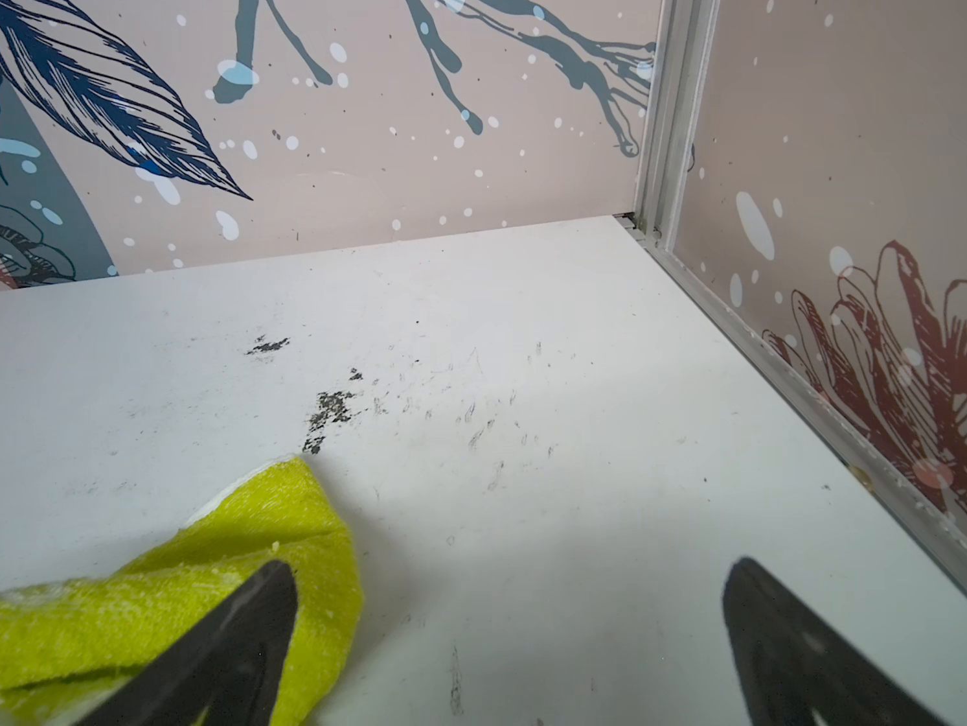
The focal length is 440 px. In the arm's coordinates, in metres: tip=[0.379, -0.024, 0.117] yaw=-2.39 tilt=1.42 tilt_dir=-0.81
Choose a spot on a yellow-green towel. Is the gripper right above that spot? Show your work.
Yellow-green towel: at (27, 654)
Spot straight below the gripper: below the picture
Error right in the picture: about -0.126 m
Error up in the picture: about -0.003 m
Picture right, in the arm's axes = (cos(yaw), sin(yaw)) = (cos(-2.39), sin(-2.39)) = (-0.731, -0.683)
Picture up, in the arm's axes = (-sin(yaw), cos(yaw)) = (0.683, -0.731)
Move = error right * picture right + error up * picture up = -0.126 * (-0.731, -0.683) + (-0.003) * (0.683, -0.731) = (0.090, 0.088) m
New position = tip + move = (0.379, -0.024) + (0.090, 0.088) = (0.469, 0.064) m
Distance to move = sqrt(0.090^2 + 0.088^2) = 0.126 m
Lined up (within 0.02 m)? 0.126 >= 0.02, so no
